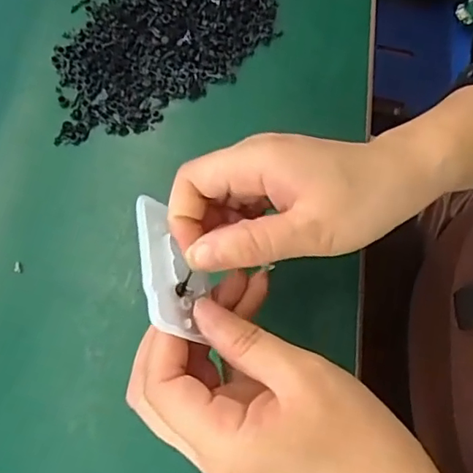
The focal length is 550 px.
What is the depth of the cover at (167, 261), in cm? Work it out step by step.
Endpoints: (163, 203), (175, 336)
Actual size ≈ 6.0 cm
Apparent size = sqrt((175 - 163)^2 + (336 - 203)^2) = 134 px
Distance from the camera = focal length * actual size / apparent size = 550 * 6.0 / 134 = 24.6 cm
